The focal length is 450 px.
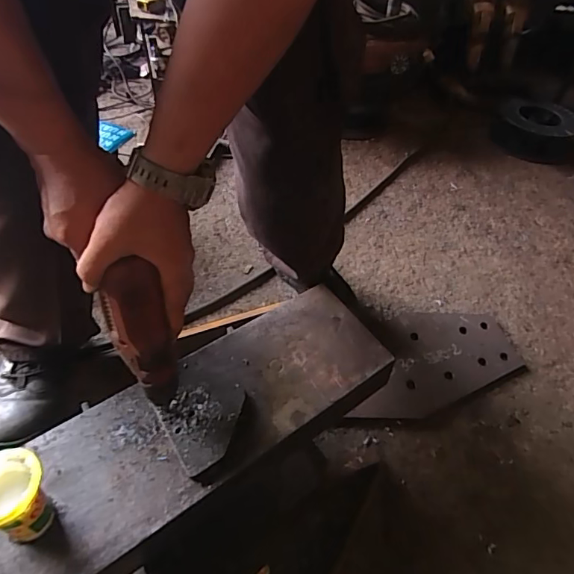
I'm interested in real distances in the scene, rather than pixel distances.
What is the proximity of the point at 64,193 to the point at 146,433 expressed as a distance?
32.8 centimetres

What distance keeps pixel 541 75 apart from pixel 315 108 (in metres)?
1.476

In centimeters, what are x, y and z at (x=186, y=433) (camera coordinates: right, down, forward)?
(-12.0, 17.3, 58.8)

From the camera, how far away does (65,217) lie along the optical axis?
1.329 feet

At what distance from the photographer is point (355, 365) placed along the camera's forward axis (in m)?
0.667

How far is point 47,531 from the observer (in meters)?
0.533

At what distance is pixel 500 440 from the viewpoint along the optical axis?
0.790m

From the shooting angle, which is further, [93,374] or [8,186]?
[93,374]

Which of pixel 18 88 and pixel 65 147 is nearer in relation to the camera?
pixel 18 88

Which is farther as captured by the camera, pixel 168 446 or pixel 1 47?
pixel 168 446

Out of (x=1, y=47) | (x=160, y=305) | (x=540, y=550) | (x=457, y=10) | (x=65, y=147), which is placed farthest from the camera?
(x=457, y=10)

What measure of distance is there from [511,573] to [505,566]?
10 mm

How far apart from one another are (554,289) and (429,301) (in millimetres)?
310

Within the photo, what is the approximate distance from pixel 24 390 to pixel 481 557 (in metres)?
0.704

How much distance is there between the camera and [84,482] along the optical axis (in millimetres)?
564

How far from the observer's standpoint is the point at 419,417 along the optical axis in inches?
32.11

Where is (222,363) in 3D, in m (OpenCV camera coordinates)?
(-0.088, 0.102, 0.662)

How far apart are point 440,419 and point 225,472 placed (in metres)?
0.416

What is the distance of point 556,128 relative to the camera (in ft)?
4.329

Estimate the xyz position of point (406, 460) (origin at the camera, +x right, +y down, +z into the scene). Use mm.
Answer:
(199, 279, 772)

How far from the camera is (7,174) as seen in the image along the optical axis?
46.5 cm

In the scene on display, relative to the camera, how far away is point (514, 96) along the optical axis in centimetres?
151.9

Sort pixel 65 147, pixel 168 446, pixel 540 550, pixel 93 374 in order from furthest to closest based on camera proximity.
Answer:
pixel 93 374
pixel 540 550
pixel 168 446
pixel 65 147
